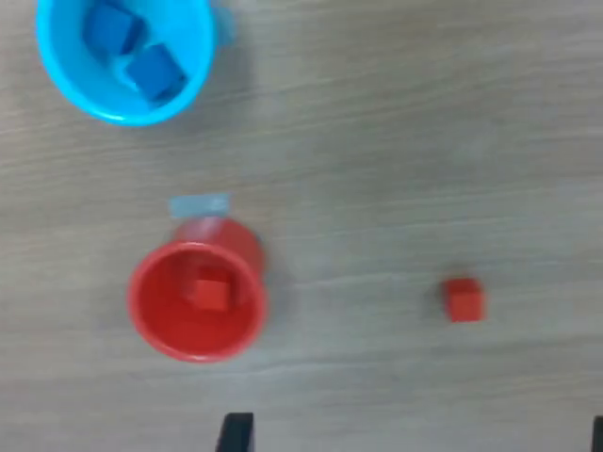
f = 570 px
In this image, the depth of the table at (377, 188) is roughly 43 centimeters.
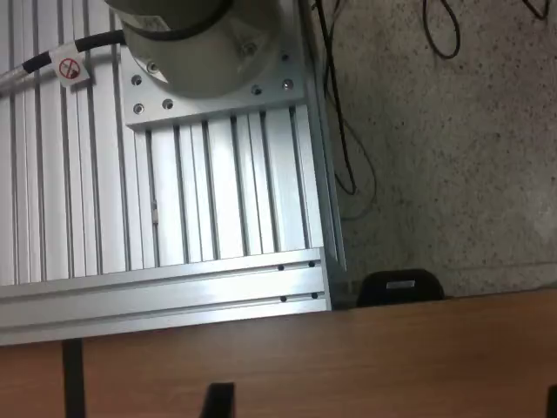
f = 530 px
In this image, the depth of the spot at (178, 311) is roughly 52 centimeters.
